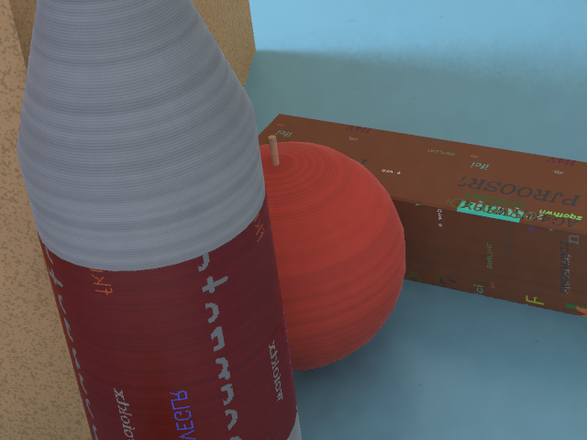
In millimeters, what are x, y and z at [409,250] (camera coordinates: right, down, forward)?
(43, 11, 482)

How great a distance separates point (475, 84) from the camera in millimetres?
612

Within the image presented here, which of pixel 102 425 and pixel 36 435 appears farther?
pixel 36 435

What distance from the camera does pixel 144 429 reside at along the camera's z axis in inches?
13.58

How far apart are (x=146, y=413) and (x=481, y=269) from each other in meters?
0.171

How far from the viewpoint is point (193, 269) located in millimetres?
318

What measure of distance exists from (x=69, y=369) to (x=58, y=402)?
15 mm

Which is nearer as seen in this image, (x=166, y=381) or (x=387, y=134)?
(x=166, y=381)

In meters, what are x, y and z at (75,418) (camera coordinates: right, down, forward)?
(-0.069, 0.063, 0.412)

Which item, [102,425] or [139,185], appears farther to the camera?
[102,425]

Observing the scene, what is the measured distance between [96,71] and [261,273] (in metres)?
0.073

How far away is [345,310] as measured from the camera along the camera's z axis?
1.368ft

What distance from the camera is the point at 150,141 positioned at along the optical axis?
0.300 m

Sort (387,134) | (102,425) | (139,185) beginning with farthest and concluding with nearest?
(387,134) > (102,425) > (139,185)

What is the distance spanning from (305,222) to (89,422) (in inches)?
3.74

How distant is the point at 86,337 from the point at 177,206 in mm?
50

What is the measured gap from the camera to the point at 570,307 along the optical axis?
0.461m

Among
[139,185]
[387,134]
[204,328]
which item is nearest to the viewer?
[139,185]

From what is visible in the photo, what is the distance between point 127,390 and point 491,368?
154 millimetres

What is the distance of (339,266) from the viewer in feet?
1.351

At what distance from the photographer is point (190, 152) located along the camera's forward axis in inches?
11.97

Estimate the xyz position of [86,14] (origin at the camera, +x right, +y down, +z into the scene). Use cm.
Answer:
(-4.6, -4.6, 29.2)

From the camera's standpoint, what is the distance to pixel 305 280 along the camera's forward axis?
409mm
